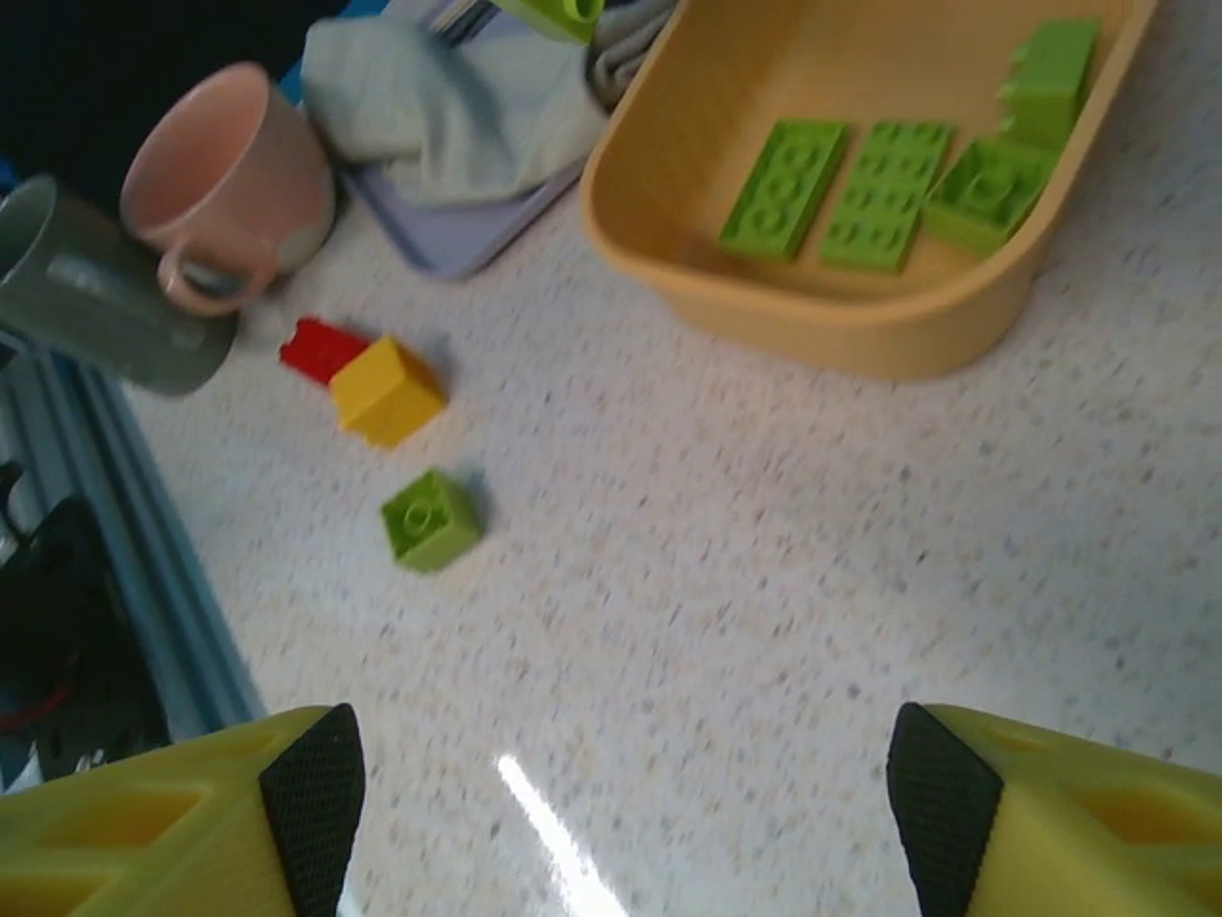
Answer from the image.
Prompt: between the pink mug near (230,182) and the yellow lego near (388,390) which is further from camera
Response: Probably the pink mug.

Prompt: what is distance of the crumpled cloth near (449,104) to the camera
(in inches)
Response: Maybe 15.4 in.

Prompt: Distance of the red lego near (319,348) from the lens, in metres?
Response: That's 0.388 m.

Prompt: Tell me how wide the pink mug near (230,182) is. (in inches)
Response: Close to 4.4 in.

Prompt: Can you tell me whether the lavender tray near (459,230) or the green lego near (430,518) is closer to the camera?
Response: Pretty sure it's the green lego.

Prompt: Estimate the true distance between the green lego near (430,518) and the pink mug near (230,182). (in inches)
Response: I get 8.9 in.

